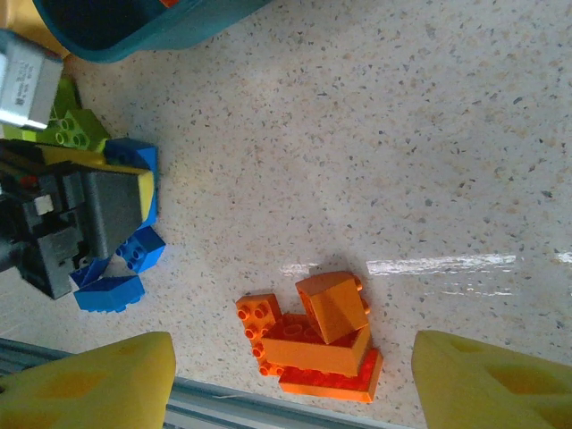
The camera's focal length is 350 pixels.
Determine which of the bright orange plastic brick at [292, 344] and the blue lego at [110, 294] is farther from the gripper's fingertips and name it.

The blue lego

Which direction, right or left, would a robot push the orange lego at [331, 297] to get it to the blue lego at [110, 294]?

Left

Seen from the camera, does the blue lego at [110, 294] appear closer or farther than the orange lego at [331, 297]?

Farther

